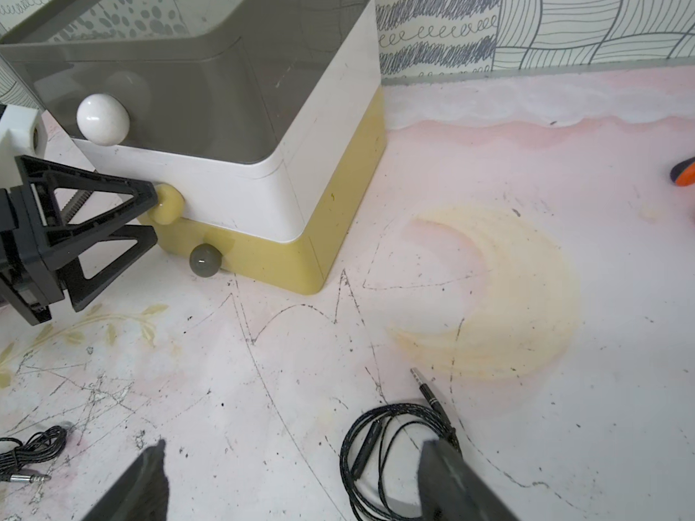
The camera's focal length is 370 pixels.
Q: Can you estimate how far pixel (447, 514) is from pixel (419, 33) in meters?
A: 0.49 m
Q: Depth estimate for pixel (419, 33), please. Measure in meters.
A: 0.46 m
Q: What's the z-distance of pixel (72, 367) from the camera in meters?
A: 0.32 m
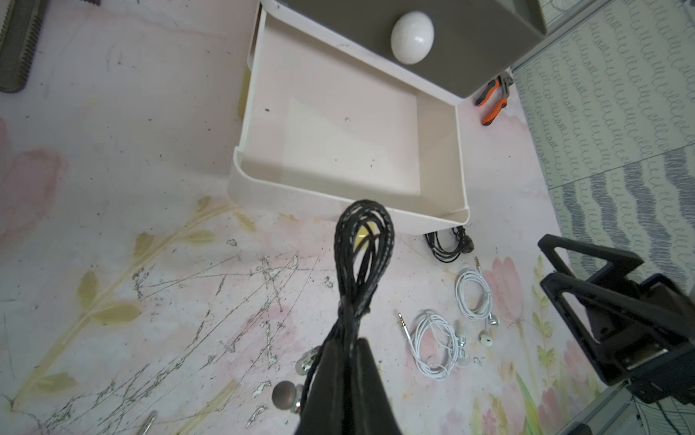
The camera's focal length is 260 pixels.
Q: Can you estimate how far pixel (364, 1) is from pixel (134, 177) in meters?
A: 0.24 m
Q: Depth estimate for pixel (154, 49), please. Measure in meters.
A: 0.26 m
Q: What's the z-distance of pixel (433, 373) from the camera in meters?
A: 0.33 m
